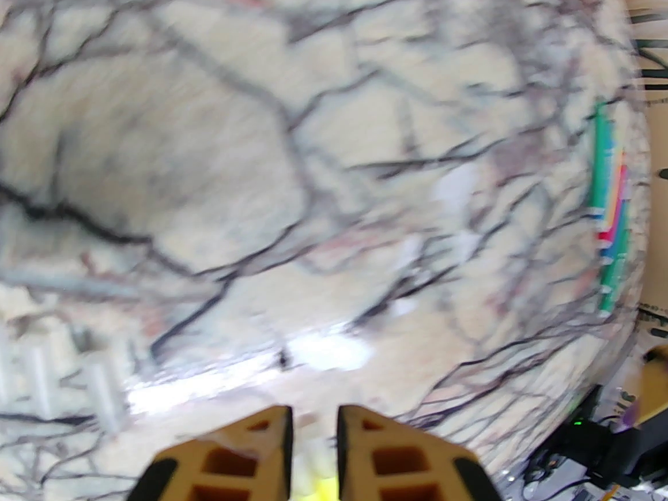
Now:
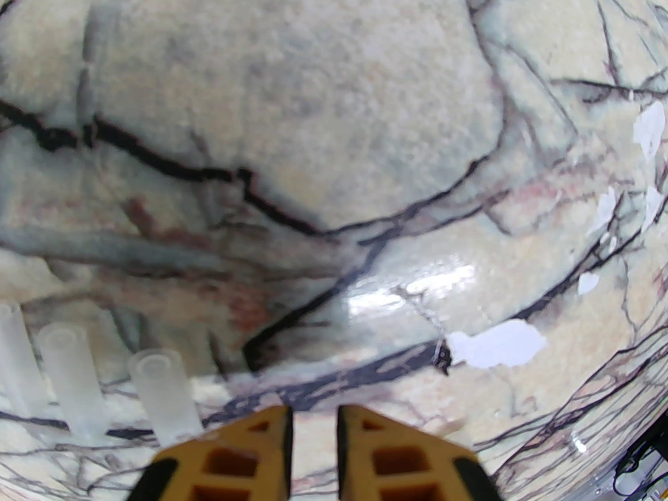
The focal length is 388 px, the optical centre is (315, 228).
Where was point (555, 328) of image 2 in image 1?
[380, 341]
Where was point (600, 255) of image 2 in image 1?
[414, 285]
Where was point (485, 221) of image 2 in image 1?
[300, 265]
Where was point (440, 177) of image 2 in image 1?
[264, 238]
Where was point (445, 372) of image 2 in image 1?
[289, 371]
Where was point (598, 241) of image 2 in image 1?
[409, 275]
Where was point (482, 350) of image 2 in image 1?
[318, 356]
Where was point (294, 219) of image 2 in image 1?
[176, 266]
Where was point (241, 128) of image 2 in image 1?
[146, 213]
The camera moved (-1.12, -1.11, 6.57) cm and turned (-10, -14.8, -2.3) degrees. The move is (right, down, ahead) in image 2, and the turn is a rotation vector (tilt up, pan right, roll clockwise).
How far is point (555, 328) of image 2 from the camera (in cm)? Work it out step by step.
Same point in image 1: (380, 341)
Lens distortion: too large to triangulate
Depth ≈ 12.6 cm
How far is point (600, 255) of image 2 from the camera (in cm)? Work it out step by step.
Same point in image 1: (414, 285)
Lens distortion: too large to triangulate
Depth ≈ 12.0 cm
